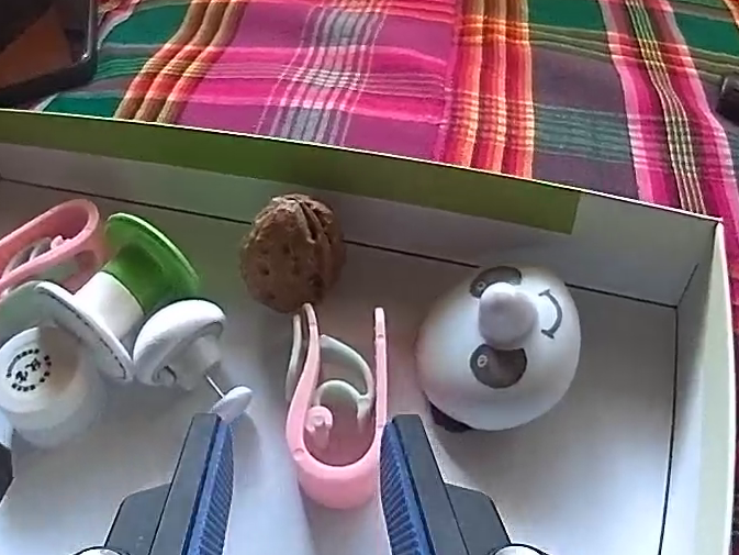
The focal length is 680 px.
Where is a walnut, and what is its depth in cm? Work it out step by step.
Pixel: (294, 250)
Opposite edges: (266, 306), (321, 202)
Apparent size = √((321 - 266)² + (306 - 202)²) = 118 px
True size ≈ 2.9 cm
Distance from the camera = focal length × true size / apparent size = 680 × 2.9 / 118 = 16.7 cm
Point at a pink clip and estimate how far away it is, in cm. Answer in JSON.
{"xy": [337, 483], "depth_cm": 13.6}
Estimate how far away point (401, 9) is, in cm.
29.0
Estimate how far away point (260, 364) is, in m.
0.17
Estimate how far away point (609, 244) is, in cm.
16.0
